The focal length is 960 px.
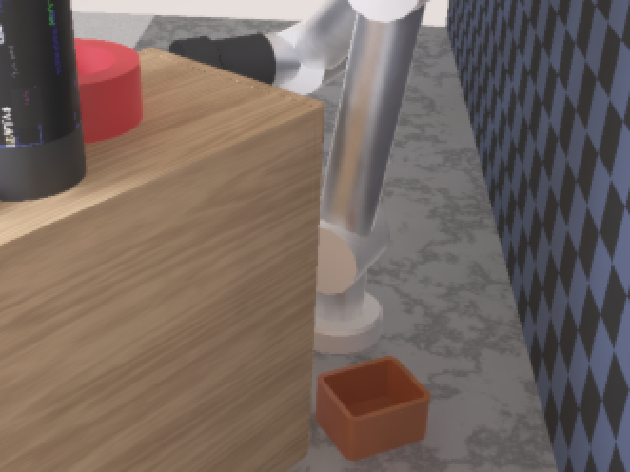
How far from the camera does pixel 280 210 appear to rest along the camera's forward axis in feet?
2.704

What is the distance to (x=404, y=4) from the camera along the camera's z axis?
37.11 inches

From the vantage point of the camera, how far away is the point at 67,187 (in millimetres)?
664

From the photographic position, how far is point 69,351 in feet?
2.216

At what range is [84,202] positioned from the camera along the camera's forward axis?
25.59 inches

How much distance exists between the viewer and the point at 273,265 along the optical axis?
0.843 meters
